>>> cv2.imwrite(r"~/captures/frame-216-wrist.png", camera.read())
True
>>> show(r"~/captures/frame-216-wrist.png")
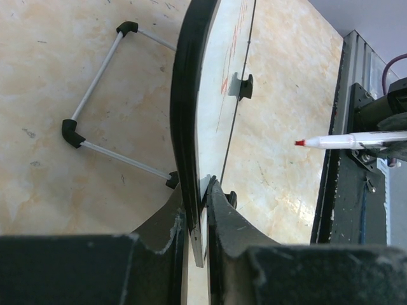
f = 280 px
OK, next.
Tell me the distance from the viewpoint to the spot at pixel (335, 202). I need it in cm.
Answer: Approx. 39.0 cm.
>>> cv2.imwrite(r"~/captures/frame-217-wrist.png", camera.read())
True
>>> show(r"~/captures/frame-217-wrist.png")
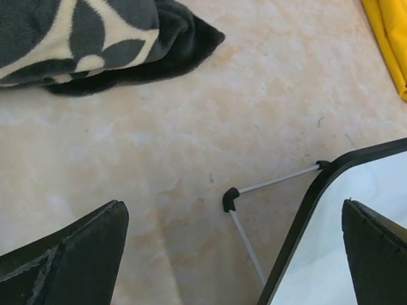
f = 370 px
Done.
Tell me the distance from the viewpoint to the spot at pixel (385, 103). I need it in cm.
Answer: Approx. 55.3 cm.
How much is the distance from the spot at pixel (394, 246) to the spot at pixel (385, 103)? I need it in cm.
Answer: Approx. 51.8 cm.
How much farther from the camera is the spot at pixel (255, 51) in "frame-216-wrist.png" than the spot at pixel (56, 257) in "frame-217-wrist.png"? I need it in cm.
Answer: 32.8 cm.
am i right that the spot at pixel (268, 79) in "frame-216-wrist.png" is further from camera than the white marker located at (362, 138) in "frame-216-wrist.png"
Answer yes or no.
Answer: Yes.
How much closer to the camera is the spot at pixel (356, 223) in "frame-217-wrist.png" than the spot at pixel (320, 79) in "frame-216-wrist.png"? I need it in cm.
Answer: 37.6 cm.
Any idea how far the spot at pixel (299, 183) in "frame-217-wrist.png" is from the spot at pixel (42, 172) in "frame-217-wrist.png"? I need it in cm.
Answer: Approx. 25.6 cm.
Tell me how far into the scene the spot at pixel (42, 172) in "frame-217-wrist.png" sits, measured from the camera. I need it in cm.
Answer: Approx. 28.7 cm.
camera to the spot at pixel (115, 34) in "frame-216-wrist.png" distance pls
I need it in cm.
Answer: Approx. 29.1 cm.
